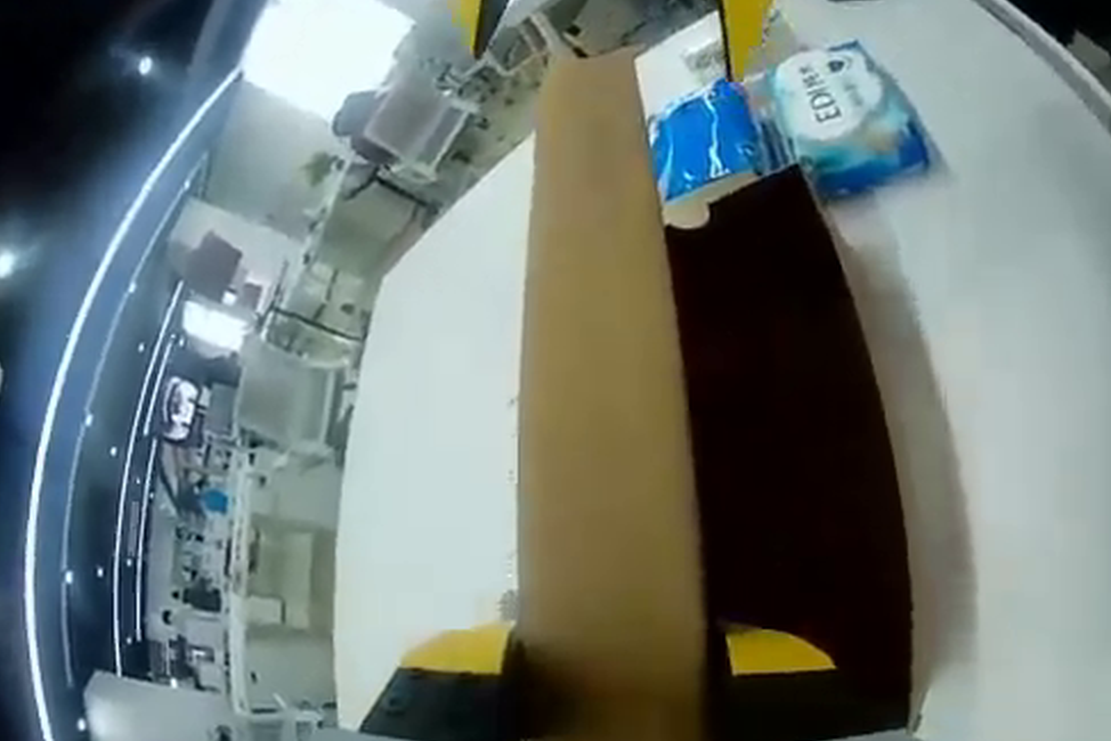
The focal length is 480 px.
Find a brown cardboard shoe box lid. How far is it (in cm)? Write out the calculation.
Position in the image: (607, 479)
Edge pixels: (518, 477), (694, 472)
Apparent size = sqrt((694 - 518)^2 + (477 - 472)^2) = 176 px
Actual size: about 4.2 cm
Distance = focal length * actual size / apparent size = 480 * 4.2 / 176 = 11.5 cm
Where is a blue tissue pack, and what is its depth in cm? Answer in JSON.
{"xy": [804, 119], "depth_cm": 27.0}
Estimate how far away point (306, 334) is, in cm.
310.4
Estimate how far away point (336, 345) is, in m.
3.256
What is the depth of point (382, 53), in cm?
338.8
